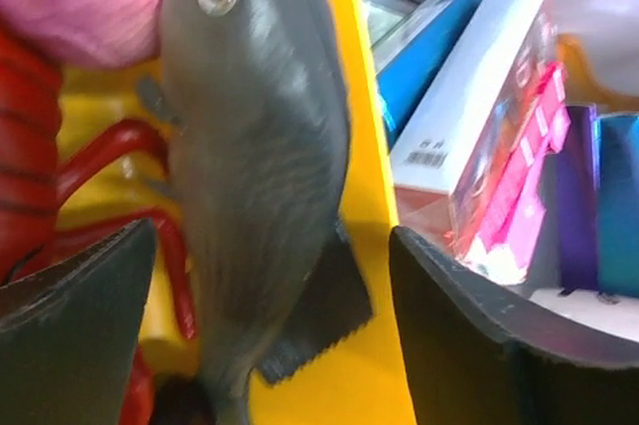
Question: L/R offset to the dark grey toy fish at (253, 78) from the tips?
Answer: Left by 3 millimetres.

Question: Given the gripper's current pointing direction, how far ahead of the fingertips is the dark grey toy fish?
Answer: Around 14 millimetres.

